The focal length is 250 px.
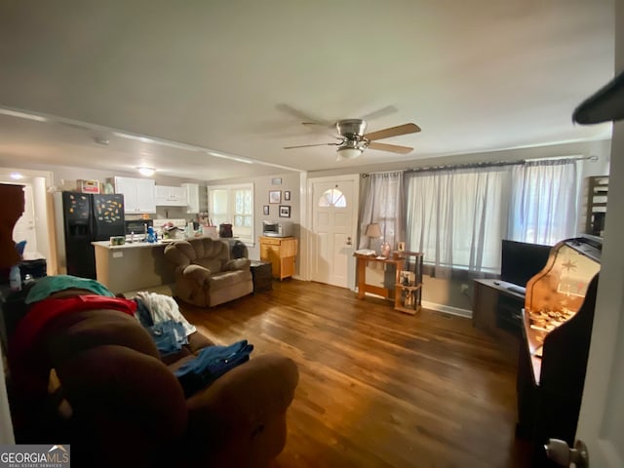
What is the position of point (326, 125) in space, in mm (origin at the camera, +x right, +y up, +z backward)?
(126, 972, -2238)

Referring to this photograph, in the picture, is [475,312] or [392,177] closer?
[475,312]

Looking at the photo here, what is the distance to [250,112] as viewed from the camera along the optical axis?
6.88 feet

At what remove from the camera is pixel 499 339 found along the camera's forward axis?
281 centimetres

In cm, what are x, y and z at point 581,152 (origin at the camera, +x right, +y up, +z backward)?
(296, 89, -275)

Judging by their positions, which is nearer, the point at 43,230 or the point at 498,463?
the point at 498,463

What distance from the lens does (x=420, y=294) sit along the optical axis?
378cm

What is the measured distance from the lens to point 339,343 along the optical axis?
9.04 feet

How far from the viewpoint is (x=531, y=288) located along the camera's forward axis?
1.96m

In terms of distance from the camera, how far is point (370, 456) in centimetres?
150

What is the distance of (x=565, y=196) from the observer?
277 centimetres

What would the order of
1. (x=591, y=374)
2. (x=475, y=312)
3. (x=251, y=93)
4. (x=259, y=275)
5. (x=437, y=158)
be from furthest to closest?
1. (x=259, y=275)
2. (x=437, y=158)
3. (x=475, y=312)
4. (x=251, y=93)
5. (x=591, y=374)

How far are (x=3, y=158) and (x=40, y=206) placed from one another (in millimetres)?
1211

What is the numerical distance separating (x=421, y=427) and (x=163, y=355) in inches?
73.8

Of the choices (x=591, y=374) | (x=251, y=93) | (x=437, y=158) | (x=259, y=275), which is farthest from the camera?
(x=259, y=275)

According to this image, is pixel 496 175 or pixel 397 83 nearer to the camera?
pixel 397 83

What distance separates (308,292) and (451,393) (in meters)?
2.67

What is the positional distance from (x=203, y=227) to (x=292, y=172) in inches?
81.7

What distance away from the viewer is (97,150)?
3.48 metres

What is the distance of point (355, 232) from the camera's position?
14.6 ft

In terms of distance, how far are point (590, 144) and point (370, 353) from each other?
3.26 metres

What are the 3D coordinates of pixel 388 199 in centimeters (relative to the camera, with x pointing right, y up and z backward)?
(122, 55, -398)

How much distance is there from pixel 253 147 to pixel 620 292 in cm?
329
